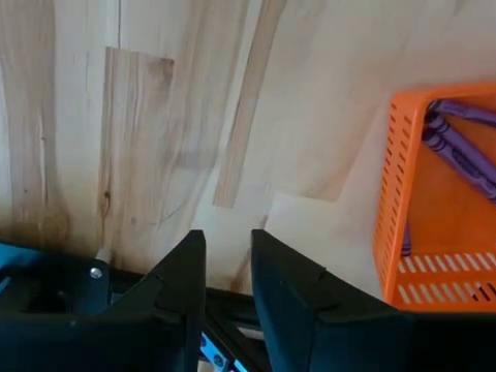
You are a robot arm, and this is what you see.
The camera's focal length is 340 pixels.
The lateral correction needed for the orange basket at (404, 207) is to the right.
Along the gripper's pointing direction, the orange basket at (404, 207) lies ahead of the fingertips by 7 centimeters.
